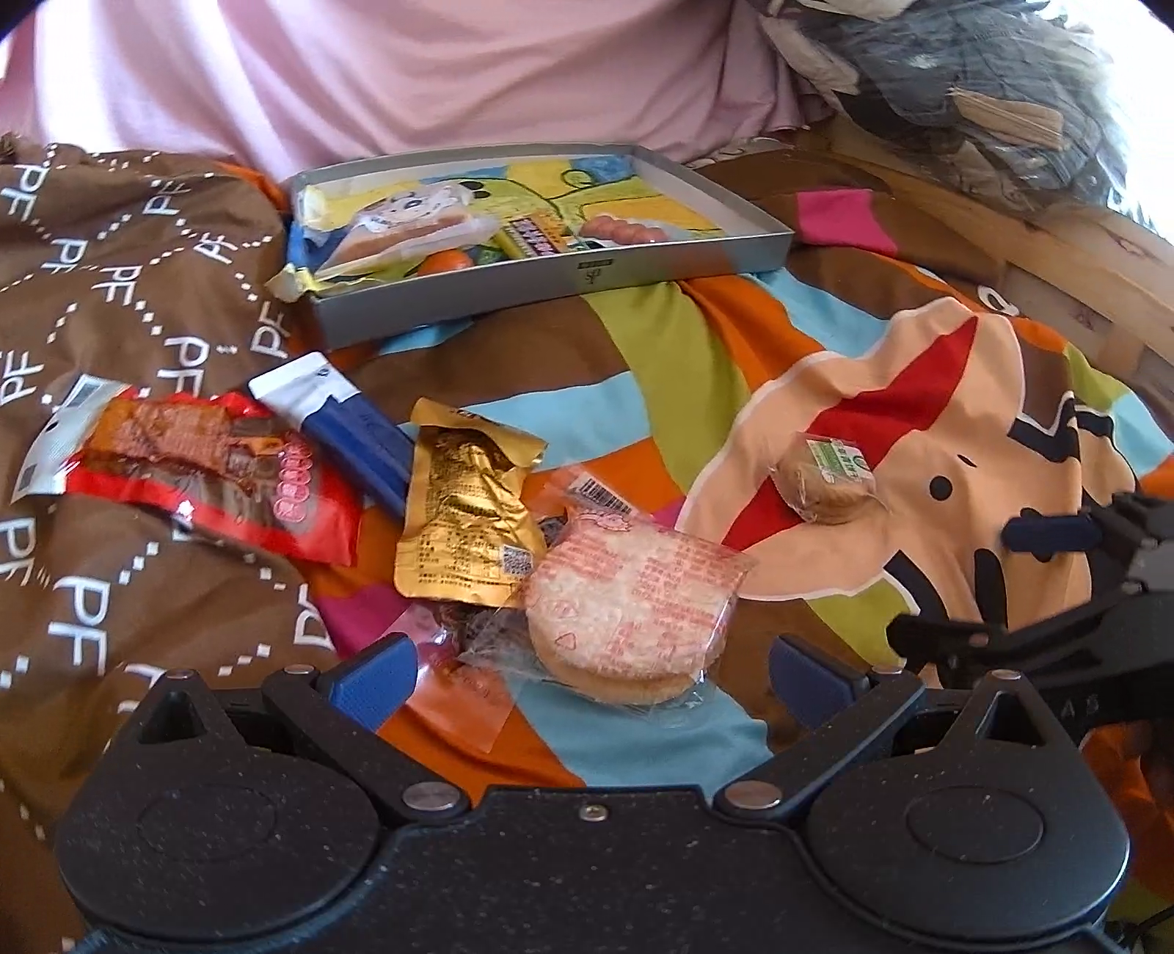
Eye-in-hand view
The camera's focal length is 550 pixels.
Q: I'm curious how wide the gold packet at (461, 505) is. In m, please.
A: 0.051m
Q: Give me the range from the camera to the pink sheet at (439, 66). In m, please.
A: 0.376m
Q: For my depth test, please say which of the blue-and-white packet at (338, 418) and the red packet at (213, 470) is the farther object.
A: the blue-and-white packet
